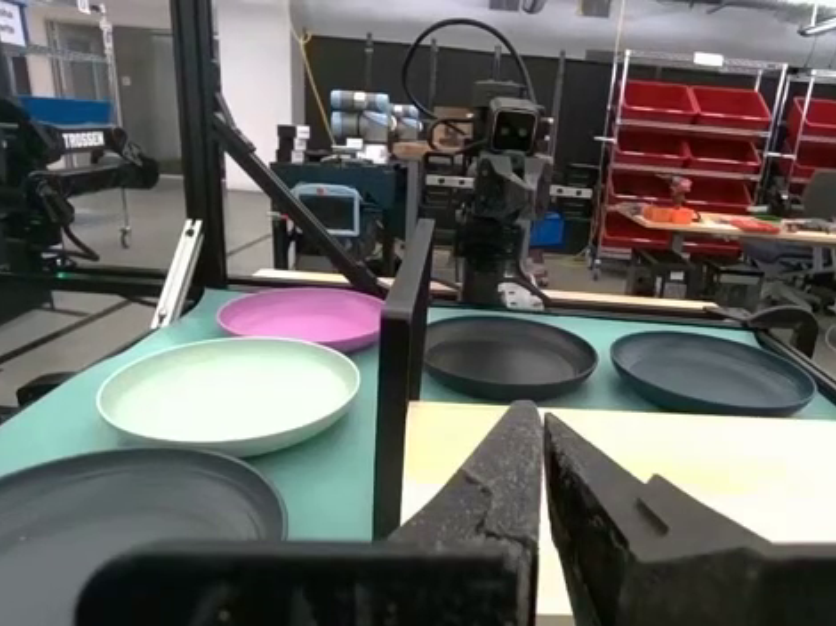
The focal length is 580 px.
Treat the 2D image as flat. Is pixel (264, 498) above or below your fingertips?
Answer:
Pixel (264, 498) appears below the fingertips in the 2D image.
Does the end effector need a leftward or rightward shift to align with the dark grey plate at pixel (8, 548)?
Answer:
To line up with the dark grey plate at pixel (8, 548), the gripper must shift left.
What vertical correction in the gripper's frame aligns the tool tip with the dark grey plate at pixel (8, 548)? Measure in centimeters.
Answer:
The TCP, moving up or down in the gripper frame to center on the dark grey plate at pixel (8, 548), needs to go 17.1 centimeters down.
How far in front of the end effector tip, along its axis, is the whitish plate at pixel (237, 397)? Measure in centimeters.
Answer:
Looking down the gripper's axis, the fingertips are behind the whitish plate at pixel (237, 397) by 33.8 centimeters.
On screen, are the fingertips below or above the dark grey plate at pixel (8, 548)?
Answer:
The fingertips appear above the dark grey plate at pixel (8, 548) in the image.
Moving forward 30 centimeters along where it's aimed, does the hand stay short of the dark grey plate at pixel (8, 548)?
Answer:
Nope.
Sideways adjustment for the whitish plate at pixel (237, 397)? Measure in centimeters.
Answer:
Measured sideways from the fingers, the position of the whitish plate at pixel (237, 397) is 21.4 centimeters left.
